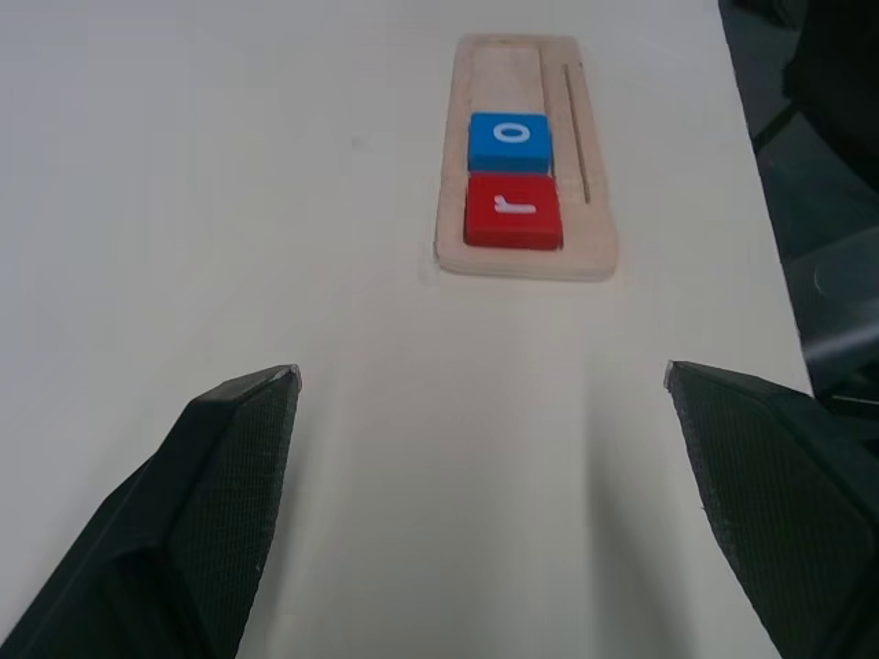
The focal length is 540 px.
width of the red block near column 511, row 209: 0.03 m
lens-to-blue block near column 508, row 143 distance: 0.20 m
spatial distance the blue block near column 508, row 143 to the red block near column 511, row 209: 0.03 m
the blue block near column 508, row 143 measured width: 0.03 m
